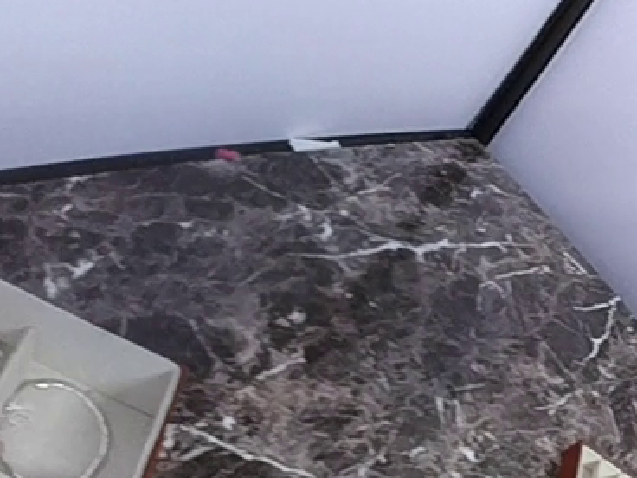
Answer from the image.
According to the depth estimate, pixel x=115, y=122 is 466 millimeters from the camera.
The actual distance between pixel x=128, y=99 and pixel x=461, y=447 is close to 374 millimeters.
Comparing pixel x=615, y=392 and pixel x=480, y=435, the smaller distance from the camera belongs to pixel x=480, y=435.
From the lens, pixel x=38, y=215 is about 391 millimeters away.
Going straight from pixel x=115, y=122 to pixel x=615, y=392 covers 541 millimeters.
